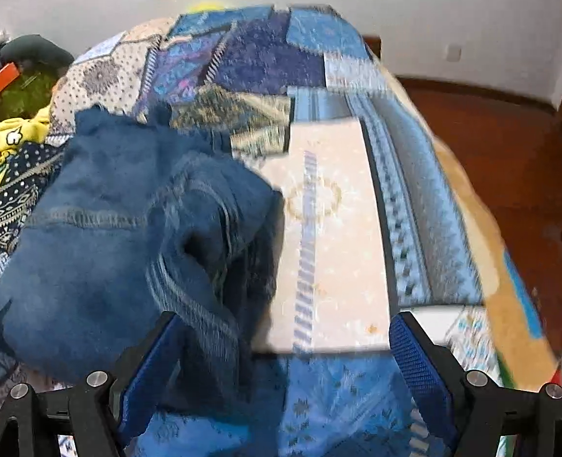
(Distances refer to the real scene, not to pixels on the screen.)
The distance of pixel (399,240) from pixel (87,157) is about 11.7 inches.
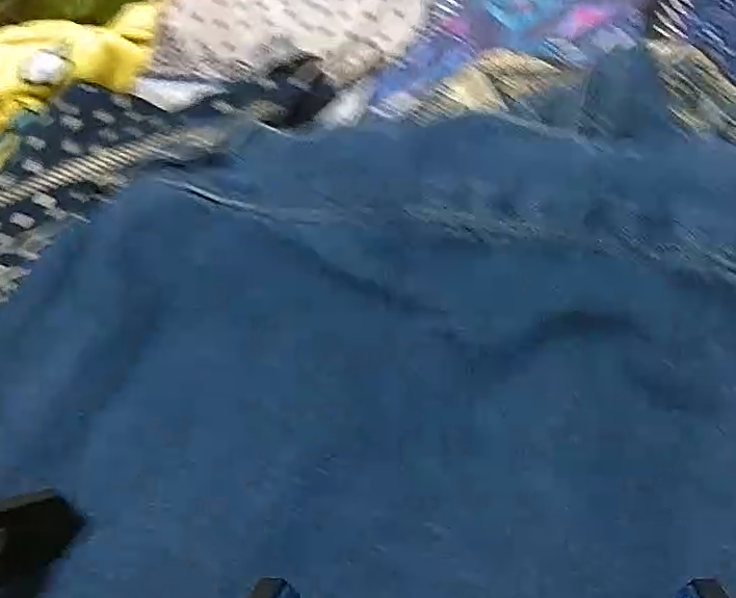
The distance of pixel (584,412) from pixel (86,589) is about 5.2 inches.
